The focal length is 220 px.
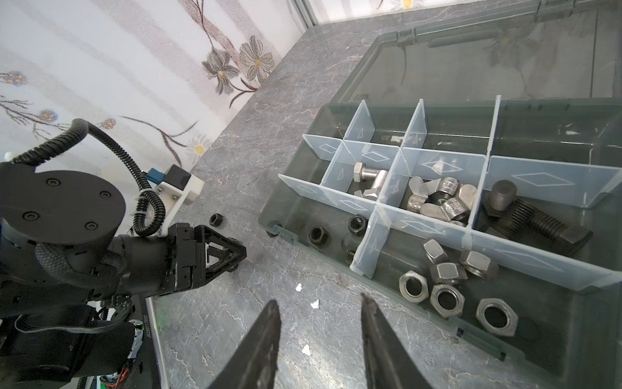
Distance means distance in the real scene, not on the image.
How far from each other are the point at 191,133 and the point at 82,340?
1.440 ft

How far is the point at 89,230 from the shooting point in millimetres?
152

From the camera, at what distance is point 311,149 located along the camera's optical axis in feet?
1.09

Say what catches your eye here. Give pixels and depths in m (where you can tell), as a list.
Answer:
- wing nuts [449, 205]: 0.203 m
- organizer lid [361, 96]
- dark panel [146, 326]: 0.355 m

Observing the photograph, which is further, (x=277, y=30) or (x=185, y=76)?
(x=277, y=30)

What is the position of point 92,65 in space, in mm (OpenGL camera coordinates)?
(-451, 224, -435)

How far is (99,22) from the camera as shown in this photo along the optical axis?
42.2 centimetres

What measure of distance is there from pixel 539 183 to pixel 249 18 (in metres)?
0.69

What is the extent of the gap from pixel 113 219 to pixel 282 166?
255mm

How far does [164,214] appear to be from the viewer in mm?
247

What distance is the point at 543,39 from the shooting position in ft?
0.88

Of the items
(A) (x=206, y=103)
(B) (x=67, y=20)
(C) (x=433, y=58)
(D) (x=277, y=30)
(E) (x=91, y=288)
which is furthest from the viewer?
(D) (x=277, y=30)

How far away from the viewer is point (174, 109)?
0.55 m

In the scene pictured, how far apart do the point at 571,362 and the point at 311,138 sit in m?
0.30

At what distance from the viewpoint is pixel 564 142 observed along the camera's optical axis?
0.20 metres

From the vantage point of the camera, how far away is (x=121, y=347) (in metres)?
0.32

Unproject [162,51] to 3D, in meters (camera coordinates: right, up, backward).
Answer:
(-0.355, 0.286, -0.495)

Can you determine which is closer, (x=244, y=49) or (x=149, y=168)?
(x=149, y=168)
